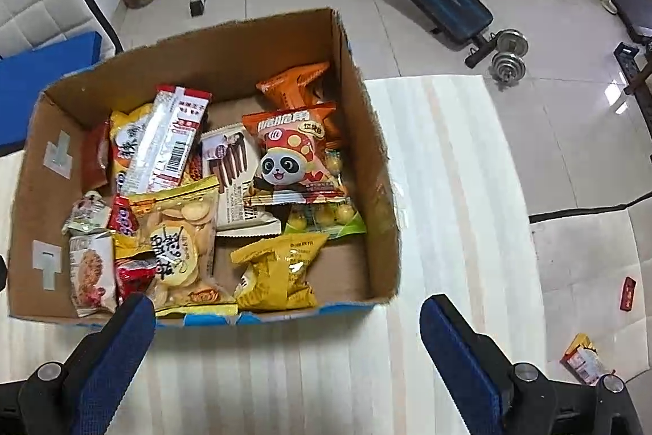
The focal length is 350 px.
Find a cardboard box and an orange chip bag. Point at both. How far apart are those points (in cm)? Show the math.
Cardboard box: at (356, 269), depth ≈ 30.2 cm
Orange chip bag: at (293, 174), depth ≈ 27.1 cm
Difference across the image ≈ 9.8 cm
Depth difference = 30.2 - 27.1 = 3.1 cm
Straight-line distance = sqrt(difference across the image^2 + depth difference^2) = sqrt(9.8^2 + 3.1^2) = 10.3 cm
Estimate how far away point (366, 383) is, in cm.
27.5
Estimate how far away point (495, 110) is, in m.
0.34
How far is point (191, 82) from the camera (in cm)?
34.5
